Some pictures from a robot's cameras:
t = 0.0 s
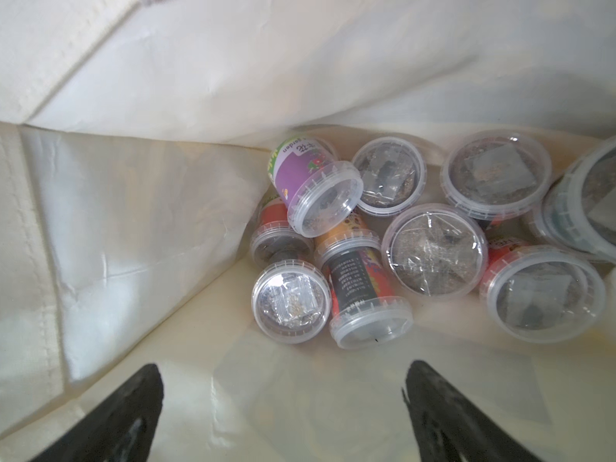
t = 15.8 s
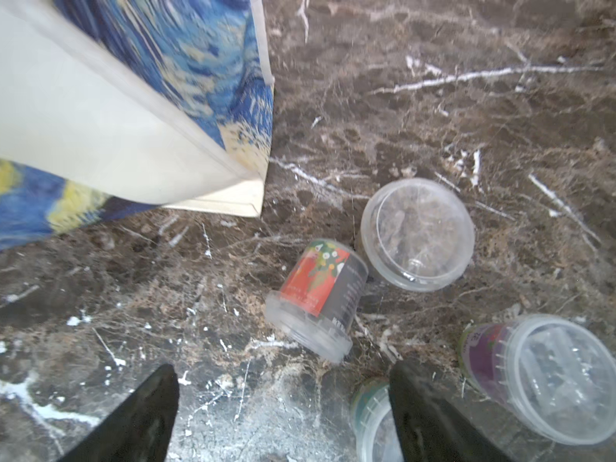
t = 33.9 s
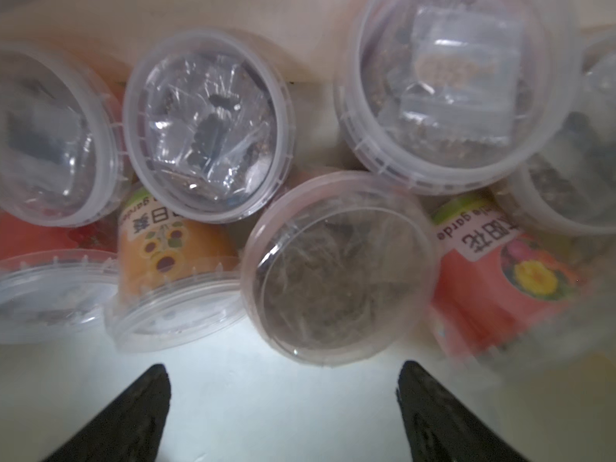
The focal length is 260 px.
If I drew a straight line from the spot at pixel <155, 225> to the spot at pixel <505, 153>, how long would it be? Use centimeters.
13.6
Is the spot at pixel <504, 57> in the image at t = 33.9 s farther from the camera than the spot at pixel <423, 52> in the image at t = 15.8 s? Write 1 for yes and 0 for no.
0
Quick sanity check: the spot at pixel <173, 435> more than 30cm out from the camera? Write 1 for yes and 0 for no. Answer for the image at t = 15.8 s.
0
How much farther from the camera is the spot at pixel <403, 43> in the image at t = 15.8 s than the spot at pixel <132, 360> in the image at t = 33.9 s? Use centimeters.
16.4
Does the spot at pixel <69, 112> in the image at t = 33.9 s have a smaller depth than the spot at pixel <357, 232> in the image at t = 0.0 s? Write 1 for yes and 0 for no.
1
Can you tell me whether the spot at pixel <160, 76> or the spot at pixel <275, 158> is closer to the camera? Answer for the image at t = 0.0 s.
spot at pixel <160, 76>
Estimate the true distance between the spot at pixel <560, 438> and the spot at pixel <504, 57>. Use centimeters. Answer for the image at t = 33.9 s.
18.8
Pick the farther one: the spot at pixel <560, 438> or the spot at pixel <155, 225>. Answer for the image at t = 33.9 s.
spot at pixel <560, 438>
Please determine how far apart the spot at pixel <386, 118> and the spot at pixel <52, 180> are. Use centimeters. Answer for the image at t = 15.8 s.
29.2
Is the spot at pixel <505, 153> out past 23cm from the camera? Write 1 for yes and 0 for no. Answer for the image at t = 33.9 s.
0
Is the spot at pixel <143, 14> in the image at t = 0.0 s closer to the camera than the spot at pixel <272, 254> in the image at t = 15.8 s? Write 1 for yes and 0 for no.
1
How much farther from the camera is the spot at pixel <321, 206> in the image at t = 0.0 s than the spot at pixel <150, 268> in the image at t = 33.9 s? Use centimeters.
12.4
